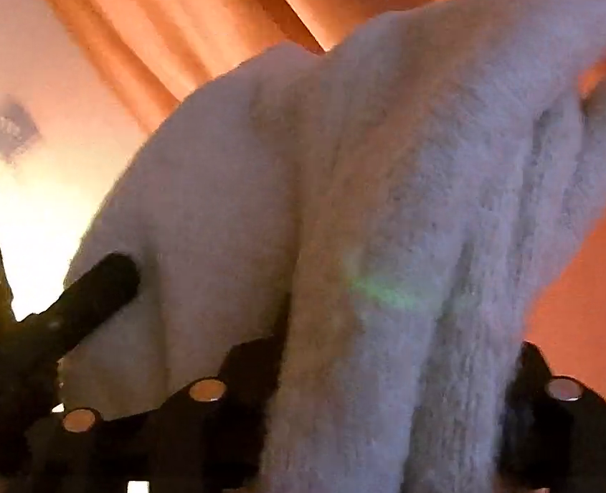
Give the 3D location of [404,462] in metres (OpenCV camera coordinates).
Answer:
(0.018, 0.042, 0.076)

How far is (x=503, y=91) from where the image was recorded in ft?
0.255

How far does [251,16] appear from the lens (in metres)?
0.480

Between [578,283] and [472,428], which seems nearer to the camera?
[472,428]

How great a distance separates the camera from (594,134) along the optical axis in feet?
0.297

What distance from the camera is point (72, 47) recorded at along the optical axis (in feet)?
2.239

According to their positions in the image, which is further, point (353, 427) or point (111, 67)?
point (111, 67)

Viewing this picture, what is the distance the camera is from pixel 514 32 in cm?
8.0

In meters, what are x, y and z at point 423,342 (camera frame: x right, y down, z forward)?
(0.022, 0.018, 0.078)

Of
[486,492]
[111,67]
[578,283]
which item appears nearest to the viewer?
[486,492]

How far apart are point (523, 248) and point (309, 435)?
0.056 metres

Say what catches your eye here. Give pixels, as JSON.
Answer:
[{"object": "small square plate", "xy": [12, 127]}]

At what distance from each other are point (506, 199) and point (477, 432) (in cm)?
4.7

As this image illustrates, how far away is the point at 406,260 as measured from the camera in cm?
7.7

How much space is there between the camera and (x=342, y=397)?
0.076 meters

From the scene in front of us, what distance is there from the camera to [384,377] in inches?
2.97

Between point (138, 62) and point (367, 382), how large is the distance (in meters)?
0.723

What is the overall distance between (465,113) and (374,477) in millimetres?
71
